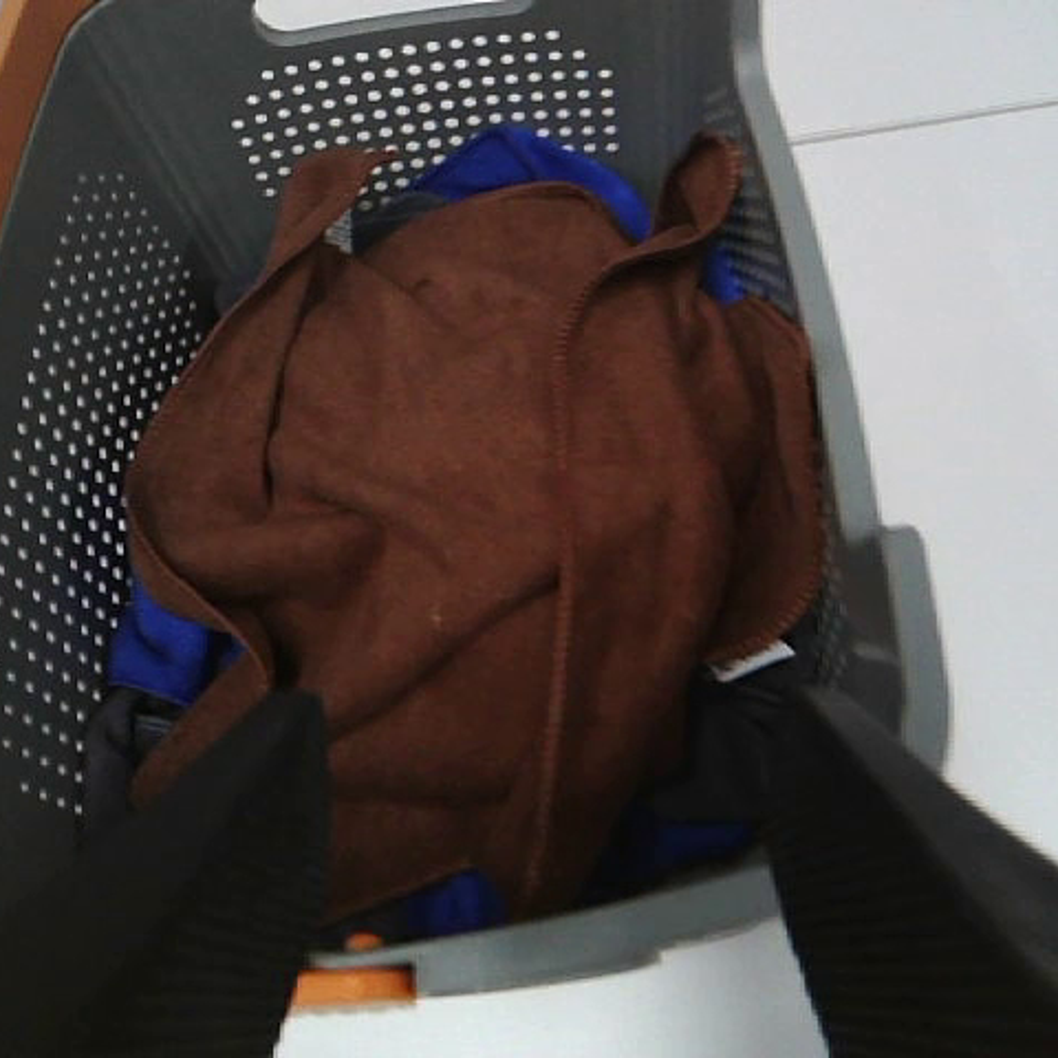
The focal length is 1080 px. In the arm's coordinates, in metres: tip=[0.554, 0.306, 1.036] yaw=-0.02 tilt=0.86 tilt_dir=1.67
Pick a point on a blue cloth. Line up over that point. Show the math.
Blue cloth: pixel (508, 168)
Going straight down, the gripper lands at: (604, 899)
Offset right in the picture ≈ -0.046 m
Offset up in the picture ≈ 0.333 m
Picture right, in the arm's axes = (cos(yaw), sin(yaw)) = (cos(-0.02), sin(-0.02)) = (1.000, -0.020)
Picture up, in the arm's axes = (-sin(yaw), cos(yaw)) = (0.020, 1.000)
Move = offset right × picture right + offset up × picture up = -0.046 × (1.000, -0.020) + 0.333 × (0.020, 1.000) = (-0.039, 0.334) m
Goal = tip + move = (0.554, 0.306) + (-0.039, 0.334) = (0.515, 0.640) m
Length of the move = √((-0.039)² + 0.334²) = 0.336 m
Lined up before moving (within 0.02 m)? 0.336 ≥ 0.02, so no
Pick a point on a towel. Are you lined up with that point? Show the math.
Towel: pixel (483, 532)
Going straight down, the gripper lands at: (604, 899)
Offset right in the picture ≈ -0.039 m
Offset up in the picture ≈ 0.114 m
Picture right, in the arm's axes = (cos(yaw), sin(yaw)) = (cos(-0.02), sin(-0.02)) = (1.000, -0.020)
Picture up, in the arm's axes = (-sin(yaw), cos(yaw)) = (0.020, 1.000)
Move = offset right × picture right + offset up × picture up = -0.039 × (1.000, -0.020) + 0.114 × (0.020, 1.000) = (-0.037, 0.115) m
Goal = tip + move = (0.554, 0.306) + (-0.037, 0.115) = (0.517, 0.421) m
Length of the move = √((-0.037)² + 0.115²) = 0.121 m
Lined up (within 0.02 m)? 0.121 ≥ 0.02, so no
